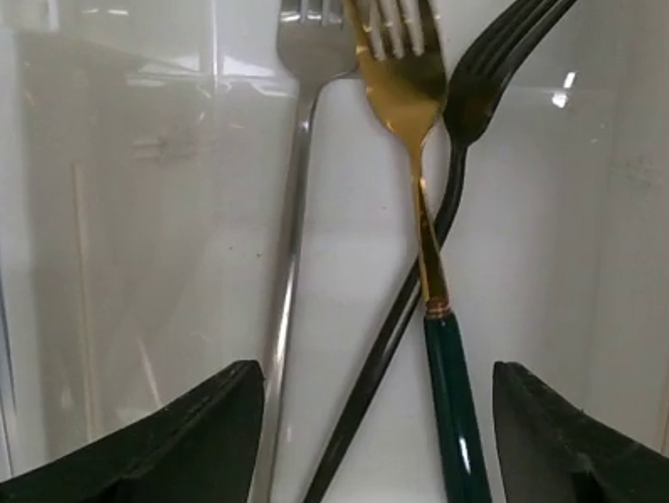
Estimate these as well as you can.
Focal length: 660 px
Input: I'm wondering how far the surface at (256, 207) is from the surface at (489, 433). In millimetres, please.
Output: It's about 105mm.
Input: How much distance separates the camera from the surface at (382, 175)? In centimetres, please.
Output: Close to 20.2cm.
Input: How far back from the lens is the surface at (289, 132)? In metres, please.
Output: 0.206m from the camera.
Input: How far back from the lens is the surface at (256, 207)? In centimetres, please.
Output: 21.2cm.
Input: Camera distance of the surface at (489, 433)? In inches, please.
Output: I'd estimate 8.3in.
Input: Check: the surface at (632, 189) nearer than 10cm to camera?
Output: No
